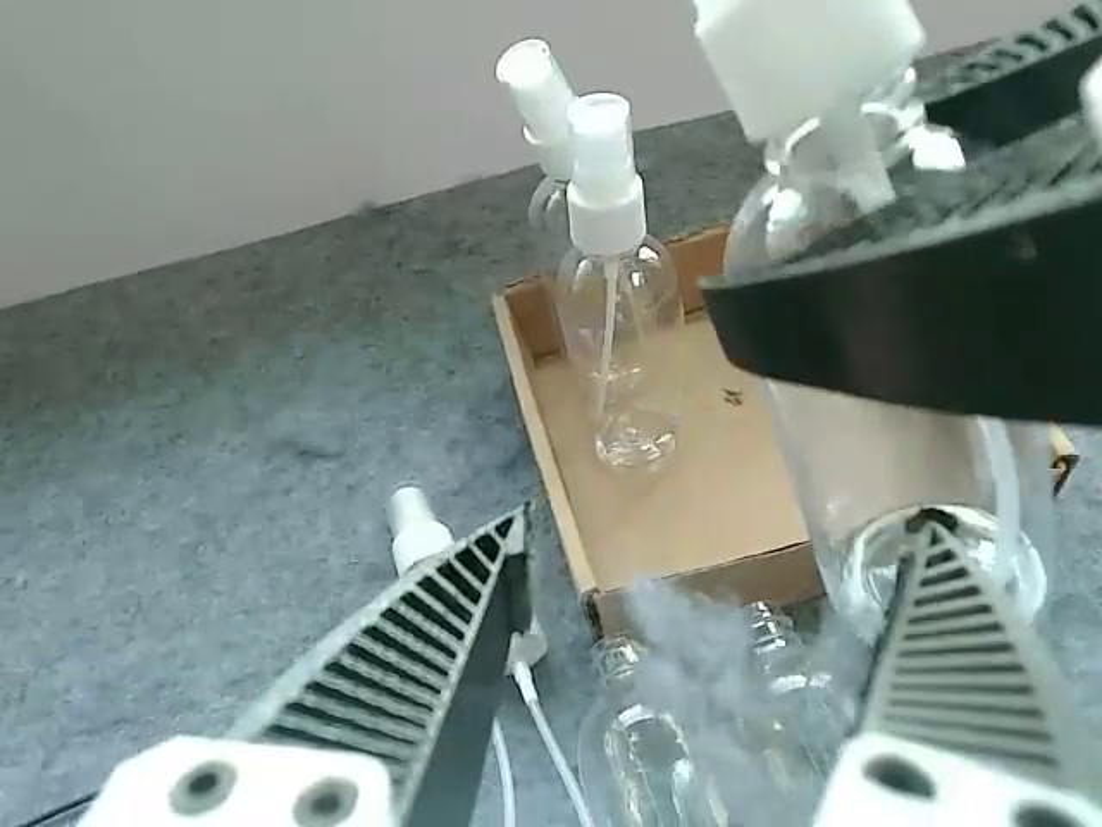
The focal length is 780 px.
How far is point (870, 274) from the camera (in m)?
0.076
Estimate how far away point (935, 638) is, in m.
0.088
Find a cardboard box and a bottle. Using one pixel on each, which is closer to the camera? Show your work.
Cardboard box: pixel (713, 524), depth ≈ 27.9 cm
Bottle: pixel (617, 293), depth ≈ 24.1 cm
Compare the depths: 24.1 < 27.9
Answer: bottle
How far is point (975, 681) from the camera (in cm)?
8.2
